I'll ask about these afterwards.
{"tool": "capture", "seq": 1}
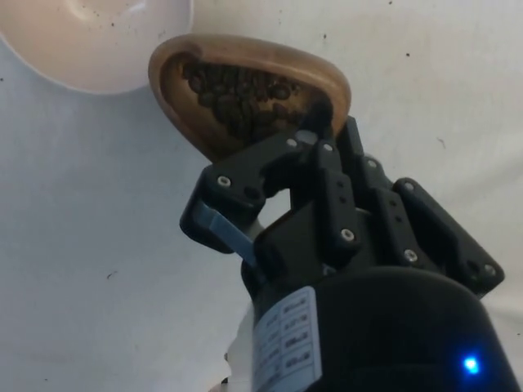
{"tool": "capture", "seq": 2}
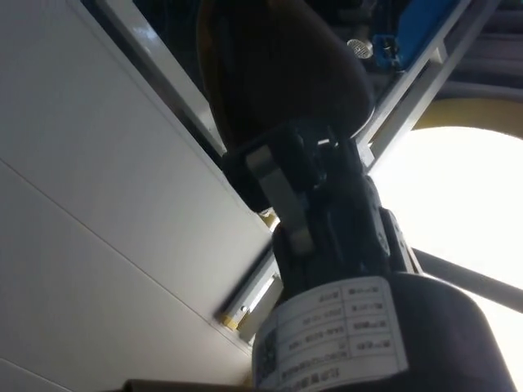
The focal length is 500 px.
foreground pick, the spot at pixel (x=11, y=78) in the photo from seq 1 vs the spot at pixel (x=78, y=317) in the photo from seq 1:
the spot at pixel (x=11, y=78) in the photo from seq 1
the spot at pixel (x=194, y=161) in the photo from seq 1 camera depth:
43.2 centimeters
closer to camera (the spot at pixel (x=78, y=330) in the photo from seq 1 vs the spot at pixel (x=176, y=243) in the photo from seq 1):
the spot at pixel (x=176, y=243) in the photo from seq 1
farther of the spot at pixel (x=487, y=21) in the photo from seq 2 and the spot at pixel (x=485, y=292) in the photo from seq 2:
the spot at pixel (x=487, y=21) in the photo from seq 2
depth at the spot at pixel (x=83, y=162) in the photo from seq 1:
42.4 centimeters
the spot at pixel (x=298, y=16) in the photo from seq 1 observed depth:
35.8 centimeters
